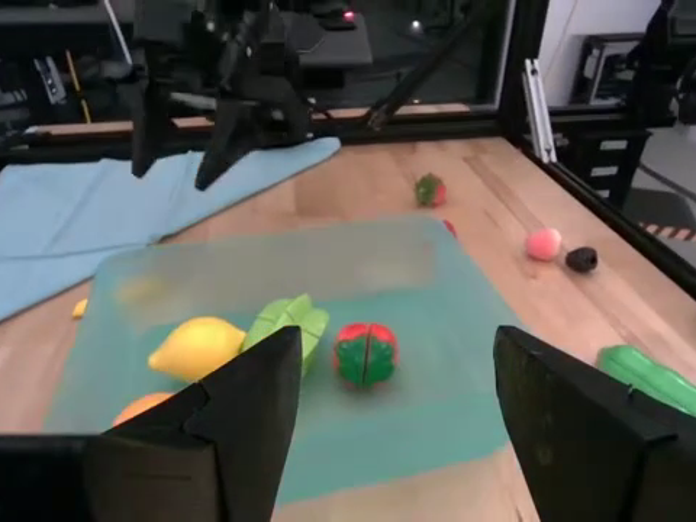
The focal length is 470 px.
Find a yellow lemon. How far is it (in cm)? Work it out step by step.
Pixel: (200, 347)
Opposite edges: (163, 370), (231, 325)
Span in pixels = sqrt((231 - 163)^2 + (370 - 325)^2) = 82 px
Real span: about 5.1 cm
Depth = focal length * real span / span in pixels = 470 * 5.1 / 82 = 29.2 cm
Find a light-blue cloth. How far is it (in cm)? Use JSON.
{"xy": [61, 215], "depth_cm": 50.9}
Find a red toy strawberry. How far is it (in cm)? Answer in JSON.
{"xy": [429, 187], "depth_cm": 51.8}
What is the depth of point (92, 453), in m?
0.036
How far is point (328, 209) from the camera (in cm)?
52.8
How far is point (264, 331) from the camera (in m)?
0.315
